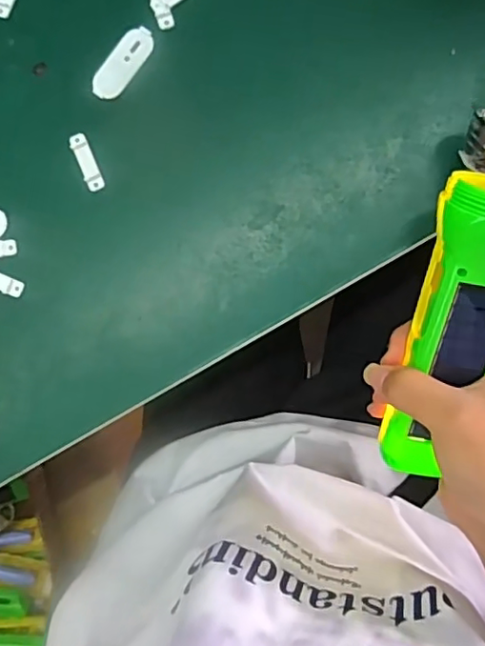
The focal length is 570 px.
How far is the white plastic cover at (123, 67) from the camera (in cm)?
35.7
